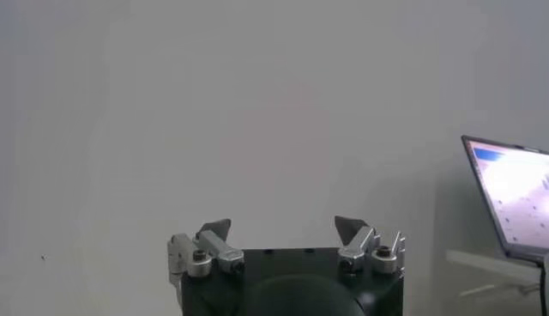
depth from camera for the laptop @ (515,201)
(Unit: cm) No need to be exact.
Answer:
Around 55 cm.
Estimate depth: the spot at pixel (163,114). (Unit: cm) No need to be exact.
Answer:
Around 53 cm.
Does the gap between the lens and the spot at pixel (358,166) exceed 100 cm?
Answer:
No.
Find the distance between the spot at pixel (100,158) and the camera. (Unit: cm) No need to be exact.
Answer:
Around 50 cm.
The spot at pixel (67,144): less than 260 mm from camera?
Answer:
No.
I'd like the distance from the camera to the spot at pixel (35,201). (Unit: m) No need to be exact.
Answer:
Around 0.48 m.
